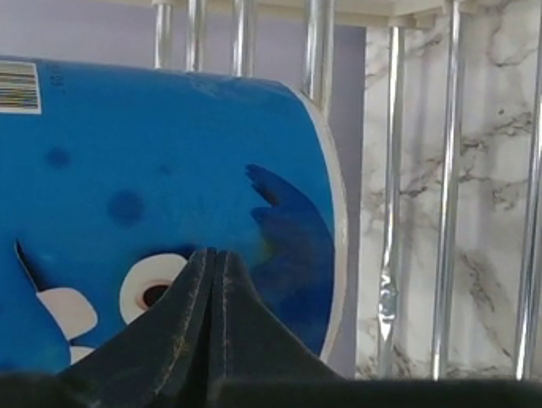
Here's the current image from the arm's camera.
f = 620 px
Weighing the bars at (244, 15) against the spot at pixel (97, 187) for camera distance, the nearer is the spot at pixel (97, 187).
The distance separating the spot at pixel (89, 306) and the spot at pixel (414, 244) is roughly 0.344m.
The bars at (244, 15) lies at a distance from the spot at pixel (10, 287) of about 0.153m.
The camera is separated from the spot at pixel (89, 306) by 0.132m.
